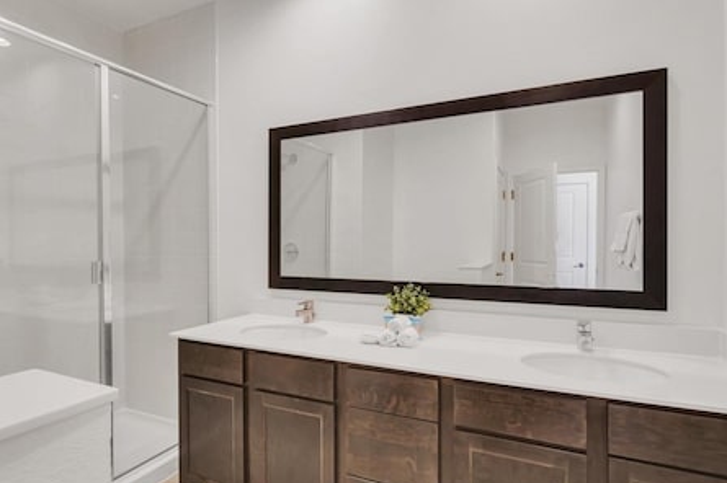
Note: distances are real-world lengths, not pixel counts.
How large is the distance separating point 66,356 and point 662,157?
2777 mm

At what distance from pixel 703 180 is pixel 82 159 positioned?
106 inches

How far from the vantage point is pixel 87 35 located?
9.34 ft

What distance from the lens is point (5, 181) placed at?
2041 millimetres

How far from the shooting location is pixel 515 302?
193 centimetres

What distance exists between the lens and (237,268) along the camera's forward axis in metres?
2.62

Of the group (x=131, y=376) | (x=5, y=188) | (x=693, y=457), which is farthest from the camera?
(x=131, y=376)

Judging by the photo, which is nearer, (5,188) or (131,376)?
(5,188)

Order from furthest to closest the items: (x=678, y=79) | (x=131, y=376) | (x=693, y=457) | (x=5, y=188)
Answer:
(x=131, y=376)
(x=5, y=188)
(x=678, y=79)
(x=693, y=457)

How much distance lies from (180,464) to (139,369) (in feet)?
2.44

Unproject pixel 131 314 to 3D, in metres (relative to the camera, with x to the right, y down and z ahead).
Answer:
(-1.30, 0.41, 2.45)

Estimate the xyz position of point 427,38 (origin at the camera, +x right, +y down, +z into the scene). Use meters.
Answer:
(0.29, -0.94, 2.13)

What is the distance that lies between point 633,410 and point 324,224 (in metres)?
1.54

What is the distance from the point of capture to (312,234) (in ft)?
7.82

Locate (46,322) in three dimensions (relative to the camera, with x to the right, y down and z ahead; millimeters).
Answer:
(-1566, 400, 2132)

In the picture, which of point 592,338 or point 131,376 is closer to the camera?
point 592,338

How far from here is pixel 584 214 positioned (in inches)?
72.3

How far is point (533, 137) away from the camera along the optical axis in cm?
192

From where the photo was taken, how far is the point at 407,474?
1.57 meters

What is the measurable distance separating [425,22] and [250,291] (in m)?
1.66

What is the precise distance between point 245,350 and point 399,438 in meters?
0.74

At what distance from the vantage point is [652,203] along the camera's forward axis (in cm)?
173

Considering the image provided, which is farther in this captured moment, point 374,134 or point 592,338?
point 374,134
